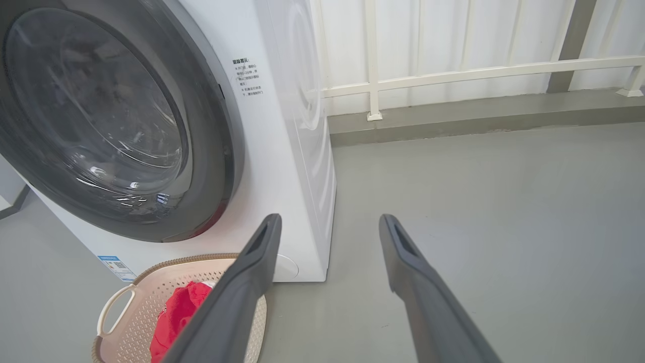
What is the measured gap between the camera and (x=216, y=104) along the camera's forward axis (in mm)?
296

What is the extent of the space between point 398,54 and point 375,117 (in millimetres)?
257

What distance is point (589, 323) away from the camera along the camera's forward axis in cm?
39.2

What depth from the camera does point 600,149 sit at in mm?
779

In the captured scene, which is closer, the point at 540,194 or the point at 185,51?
the point at 185,51

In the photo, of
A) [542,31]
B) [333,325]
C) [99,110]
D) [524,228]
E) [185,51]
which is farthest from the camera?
[542,31]

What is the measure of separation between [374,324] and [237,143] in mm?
409

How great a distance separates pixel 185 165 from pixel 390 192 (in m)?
0.600

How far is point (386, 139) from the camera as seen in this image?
106.0 centimetres

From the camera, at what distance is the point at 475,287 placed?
0.490 metres

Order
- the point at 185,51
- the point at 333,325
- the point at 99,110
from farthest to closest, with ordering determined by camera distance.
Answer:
the point at 333,325 → the point at 99,110 → the point at 185,51

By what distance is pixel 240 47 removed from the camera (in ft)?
0.950

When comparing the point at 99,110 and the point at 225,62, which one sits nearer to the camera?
the point at 225,62

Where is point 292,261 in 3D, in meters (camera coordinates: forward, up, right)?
(0.505, -0.164, -0.064)

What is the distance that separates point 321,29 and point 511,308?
101.0 centimetres

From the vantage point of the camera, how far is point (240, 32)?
28.0 centimetres

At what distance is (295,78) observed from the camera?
406 millimetres

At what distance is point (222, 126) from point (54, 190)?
38.6 centimetres

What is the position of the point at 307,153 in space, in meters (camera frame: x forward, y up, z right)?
(0.449, 0.050, -0.030)

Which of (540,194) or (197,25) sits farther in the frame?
(540,194)

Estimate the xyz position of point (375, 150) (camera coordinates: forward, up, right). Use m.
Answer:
(1.043, 0.128, 0.221)

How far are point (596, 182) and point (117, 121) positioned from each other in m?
1.155

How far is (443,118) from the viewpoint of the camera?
1.002 metres
